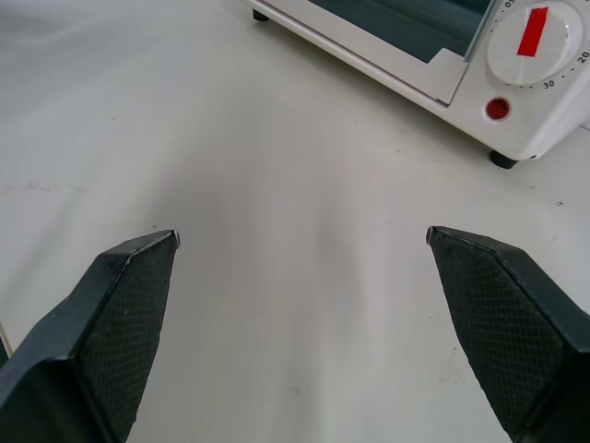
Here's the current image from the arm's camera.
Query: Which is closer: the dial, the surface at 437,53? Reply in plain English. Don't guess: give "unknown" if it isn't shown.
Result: The nearer one is the dial.
